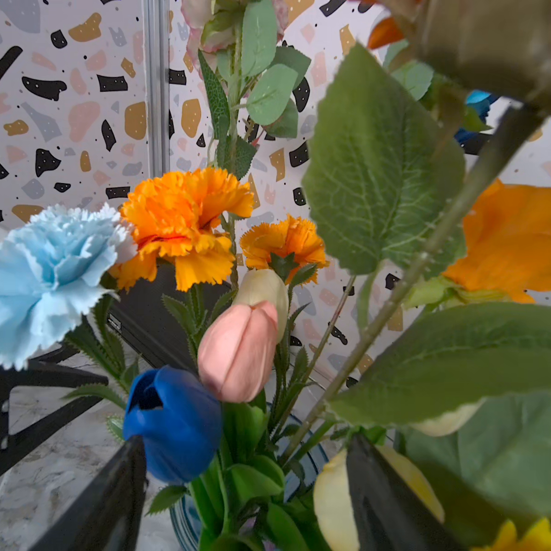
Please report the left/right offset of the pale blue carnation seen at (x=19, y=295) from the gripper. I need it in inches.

3.0 inches left

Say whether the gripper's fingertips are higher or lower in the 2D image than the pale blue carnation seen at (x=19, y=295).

lower

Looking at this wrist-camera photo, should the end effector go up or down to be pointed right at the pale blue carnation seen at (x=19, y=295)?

up

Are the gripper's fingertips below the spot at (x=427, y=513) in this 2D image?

no

